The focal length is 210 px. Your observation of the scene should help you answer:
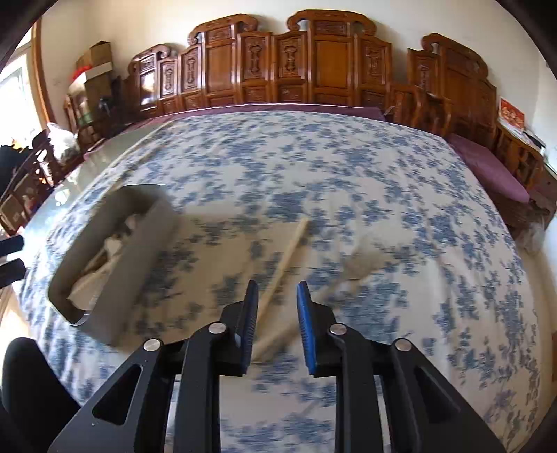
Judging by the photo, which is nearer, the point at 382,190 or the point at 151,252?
the point at 151,252

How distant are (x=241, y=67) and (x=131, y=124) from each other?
1.049 metres

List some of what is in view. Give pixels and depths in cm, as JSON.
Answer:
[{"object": "tray", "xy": [139, 265], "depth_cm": 20.1}, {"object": "fork", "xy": [362, 261], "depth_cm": 21.5}, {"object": "chopstick", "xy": [285, 258], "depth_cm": 22.4}]

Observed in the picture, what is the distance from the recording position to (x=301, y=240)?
24.0cm

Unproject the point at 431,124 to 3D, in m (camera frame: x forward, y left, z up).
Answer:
(0.627, -0.637, 0.455)

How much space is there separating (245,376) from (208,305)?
0.077 meters

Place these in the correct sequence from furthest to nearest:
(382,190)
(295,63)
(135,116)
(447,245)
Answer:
(135,116)
(295,63)
(382,190)
(447,245)

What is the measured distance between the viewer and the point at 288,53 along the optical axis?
3.000 ft

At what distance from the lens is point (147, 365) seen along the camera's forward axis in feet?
0.172

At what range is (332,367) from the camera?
0.064m

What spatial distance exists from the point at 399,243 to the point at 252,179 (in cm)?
23.3

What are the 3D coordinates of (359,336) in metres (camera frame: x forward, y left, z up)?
(0.072, -0.032, -0.039)

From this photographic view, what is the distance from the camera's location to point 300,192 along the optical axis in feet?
0.980

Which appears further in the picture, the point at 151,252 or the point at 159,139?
the point at 159,139

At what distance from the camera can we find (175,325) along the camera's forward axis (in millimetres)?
177

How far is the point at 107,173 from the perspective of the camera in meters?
0.438

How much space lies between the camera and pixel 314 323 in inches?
3.28

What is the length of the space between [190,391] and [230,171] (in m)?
0.346
